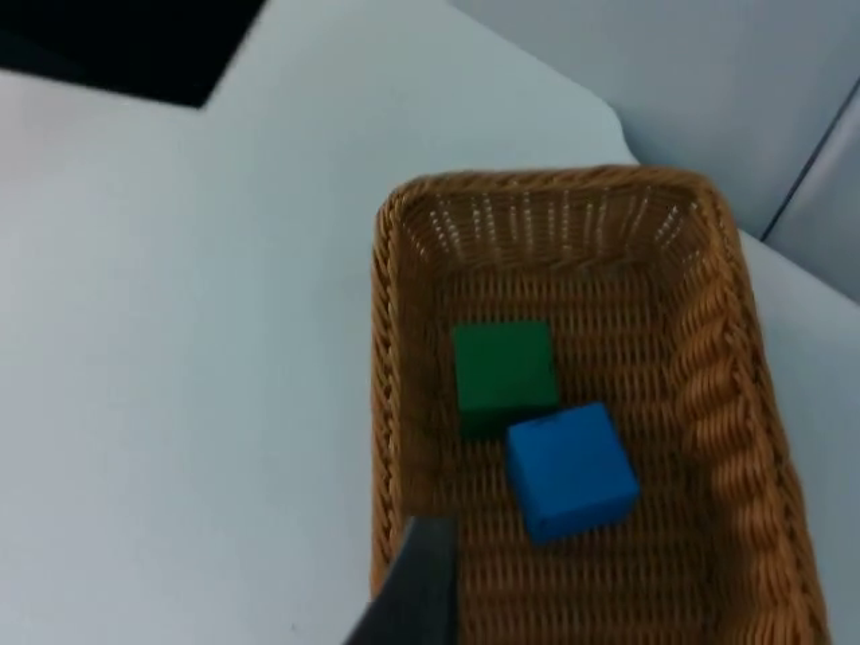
1. Which is the closer of the two, the green cube at (503, 359) or the basket?
the green cube
2. Determine whether the blue cube at (571, 477) is narrower than 3.9 centimetres.
nope
3. Can the hand, opened 3 centimetres, get around the green cube at (503, 359)?
nope
4. What's the camera's distance to the blue cube at (571, 477)?
38.8 centimetres
5. For the log: distance between the basket at (622, 255) and the blue cube at (571, 477)?
16.3 centimetres
